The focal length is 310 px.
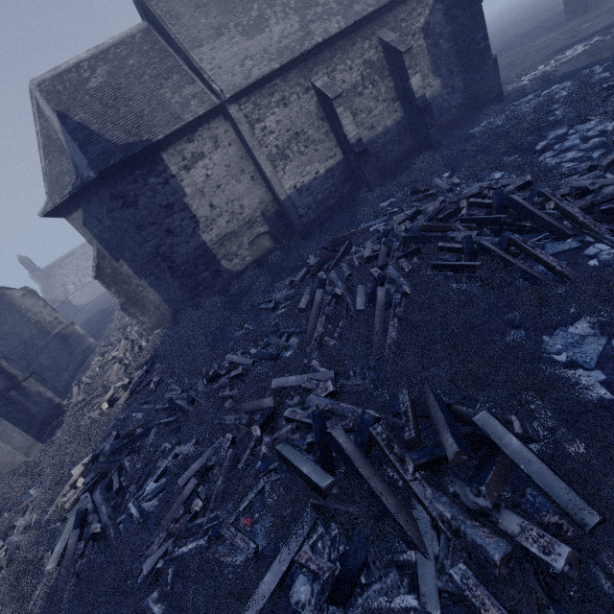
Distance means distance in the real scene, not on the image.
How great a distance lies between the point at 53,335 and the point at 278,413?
760 inches

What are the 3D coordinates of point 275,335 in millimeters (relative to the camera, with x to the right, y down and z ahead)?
(-930, 844, 9156)

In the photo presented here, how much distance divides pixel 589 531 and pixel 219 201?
15257 millimetres

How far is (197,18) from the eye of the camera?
13.5m

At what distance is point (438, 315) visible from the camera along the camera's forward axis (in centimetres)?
595

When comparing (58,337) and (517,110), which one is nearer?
(517,110)

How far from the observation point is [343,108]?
1413 cm

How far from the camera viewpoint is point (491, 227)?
7.32 metres

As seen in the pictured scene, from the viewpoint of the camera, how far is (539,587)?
8.80ft

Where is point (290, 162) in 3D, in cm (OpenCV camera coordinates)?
(-81, -694, 1475)

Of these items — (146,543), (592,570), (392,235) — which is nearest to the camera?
(592,570)

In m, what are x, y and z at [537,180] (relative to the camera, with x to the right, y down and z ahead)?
(6.17, -3.37, 8.21)

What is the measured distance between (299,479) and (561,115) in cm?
1500

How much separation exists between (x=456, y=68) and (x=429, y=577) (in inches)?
877

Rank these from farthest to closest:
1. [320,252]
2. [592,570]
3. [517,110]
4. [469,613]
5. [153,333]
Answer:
[153,333]
[517,110]
[320,252]
[469,613]
[592,570]

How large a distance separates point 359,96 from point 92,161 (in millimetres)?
12455

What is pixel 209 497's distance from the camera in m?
5.57

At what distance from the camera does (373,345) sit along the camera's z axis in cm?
639

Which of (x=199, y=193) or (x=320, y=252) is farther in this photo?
(x=199, y=193)

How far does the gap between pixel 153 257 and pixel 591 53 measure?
24.2 m

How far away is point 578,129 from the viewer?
9664mm

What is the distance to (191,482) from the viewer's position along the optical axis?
5645 millimetres

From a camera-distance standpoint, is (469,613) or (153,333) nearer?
(469,613)
